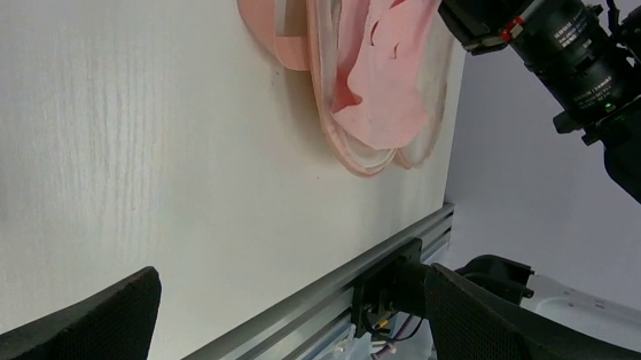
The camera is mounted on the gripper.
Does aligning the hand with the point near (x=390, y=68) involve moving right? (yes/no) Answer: Yes
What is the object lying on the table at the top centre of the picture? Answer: A clear bag with pink trim
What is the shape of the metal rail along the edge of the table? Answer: Long and straight
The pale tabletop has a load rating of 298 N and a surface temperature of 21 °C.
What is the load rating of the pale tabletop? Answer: The load rating of the pale tabletop is 298 N.
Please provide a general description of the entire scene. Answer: A pale table holds a transparent, pink-edged bag containing pink material. A grey metal rail runs along the table's edge, and black robotic equipment is visible on the right. Dark gripper fingers appear at the bottom of the view.
